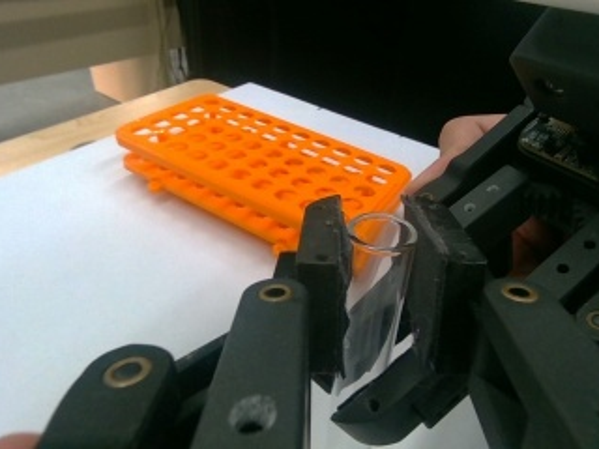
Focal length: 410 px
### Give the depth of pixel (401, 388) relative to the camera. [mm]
The camera is 93 mm from pixel (401, 388).

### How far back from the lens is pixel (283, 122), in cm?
40.5 cm from the camera.

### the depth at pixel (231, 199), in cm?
34.5 cm, roughly.

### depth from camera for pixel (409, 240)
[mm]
The camera is 91 mm from pixel (409, 240).

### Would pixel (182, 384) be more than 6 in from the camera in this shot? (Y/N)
N

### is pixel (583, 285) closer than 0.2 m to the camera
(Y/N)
Y

